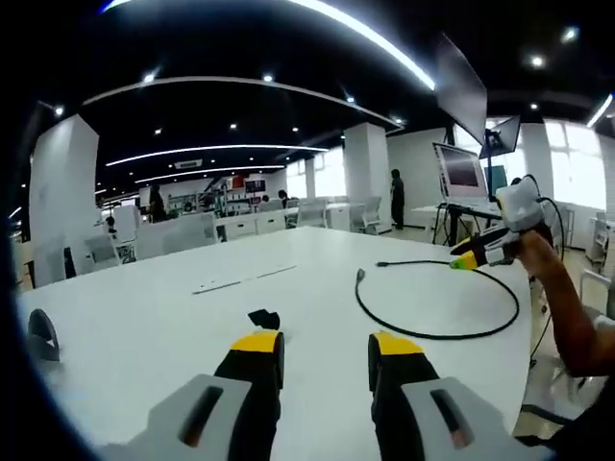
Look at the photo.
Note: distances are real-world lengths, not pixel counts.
the point at (304, 344)–the point at (385, 175) distance = 461.3 centimetres
Euclidean distance the point at (482, 155) to the point at (423, 260) = 151.9 centimetres
the point at (479, 206) vs the point at (322, 190) closest = The point at (479, 206)
the point at (423, 260) camera distance = 49.7 centimetres
